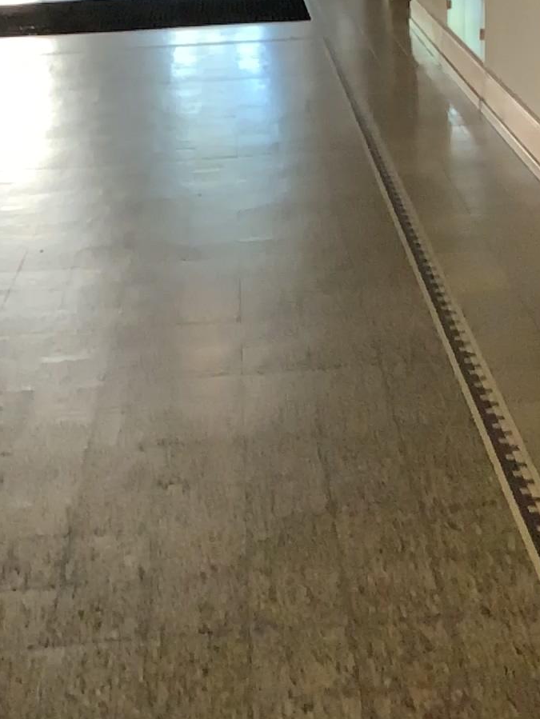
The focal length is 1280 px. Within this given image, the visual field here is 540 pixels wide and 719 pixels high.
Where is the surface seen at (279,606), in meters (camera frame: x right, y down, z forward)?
(0.02, 0.50, 2.66)

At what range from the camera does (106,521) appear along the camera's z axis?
3.00m

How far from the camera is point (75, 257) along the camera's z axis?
464 centimetres

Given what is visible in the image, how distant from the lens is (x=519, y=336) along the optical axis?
150 inches

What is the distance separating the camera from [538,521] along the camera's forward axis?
2.88 m

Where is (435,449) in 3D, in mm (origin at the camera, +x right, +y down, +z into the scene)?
(413, 224, 3222)

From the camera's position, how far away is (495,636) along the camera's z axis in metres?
2.52

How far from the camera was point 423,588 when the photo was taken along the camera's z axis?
2683 mm

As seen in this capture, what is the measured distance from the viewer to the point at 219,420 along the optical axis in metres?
3.44

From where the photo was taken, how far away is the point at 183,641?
2.57 meters

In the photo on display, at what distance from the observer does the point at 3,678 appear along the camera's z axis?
8.19 ft
